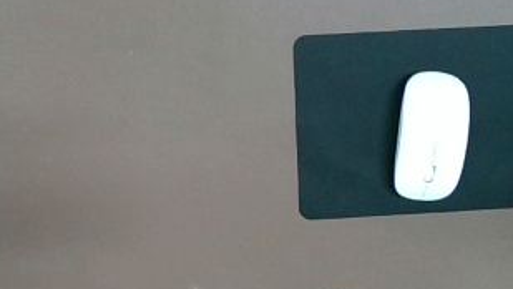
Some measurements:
the mouse @ (432, 137) longest dimension ... 0.111 m.
the mouse @ (432, 137) depth (from camera) ... 0.553 m.
required jaw opening for the mouse @ (432, 137) ... 0.061 m.
